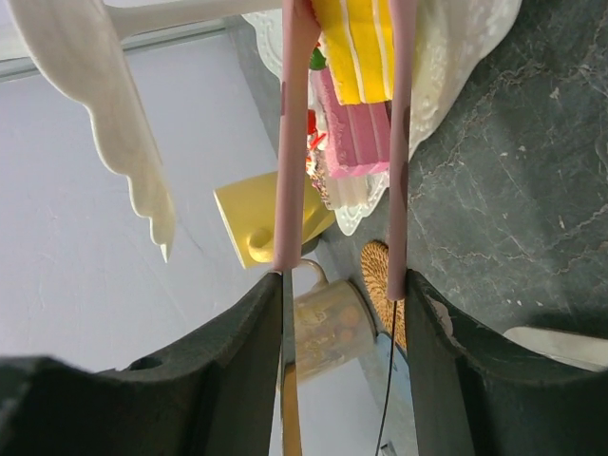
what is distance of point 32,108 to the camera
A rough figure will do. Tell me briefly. It's roughly 59 centimeters from the lens.
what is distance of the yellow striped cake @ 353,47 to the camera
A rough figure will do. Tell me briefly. It's roughly 16 centimeters from the lens.
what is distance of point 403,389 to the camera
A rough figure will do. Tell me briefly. It's roughly 42 centimeters from the lens.
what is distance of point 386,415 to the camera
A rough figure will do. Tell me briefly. It's roughly 53 centimeters from the lens.
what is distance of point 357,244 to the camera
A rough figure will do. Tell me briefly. It's roughly 39 centimeters from the lens.
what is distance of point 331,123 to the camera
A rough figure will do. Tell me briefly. It's roughly 22 centimeters from the lens.
